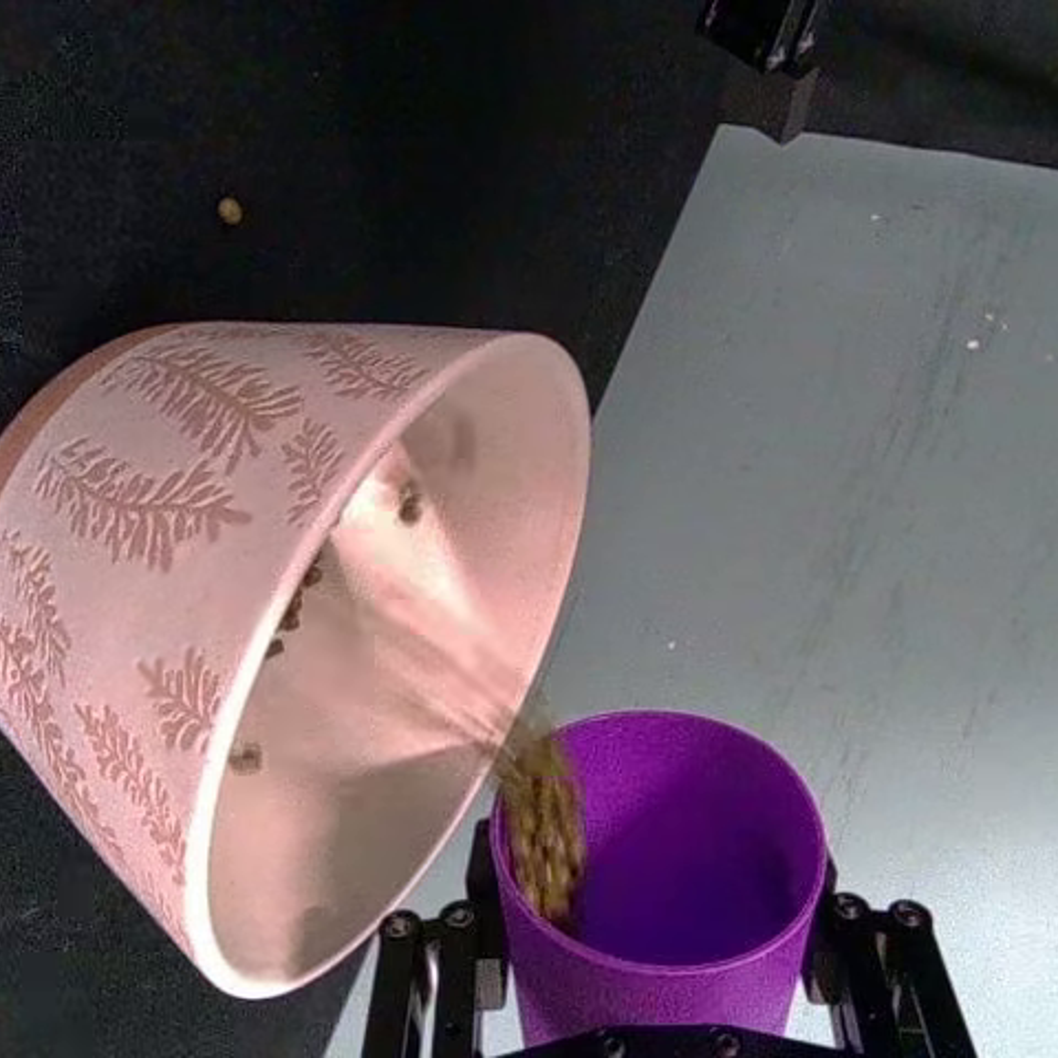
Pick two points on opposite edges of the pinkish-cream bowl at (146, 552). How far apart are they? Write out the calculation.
True span ≈ 12.1 cm
Edge pixels: (53, 796), (565, 353)
Span in pixels = sqrt((565 - 53)^2 + (796 - 353)^2) = 677 px
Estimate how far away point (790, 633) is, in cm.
70.3
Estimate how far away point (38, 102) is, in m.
0.141
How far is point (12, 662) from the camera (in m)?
0.143
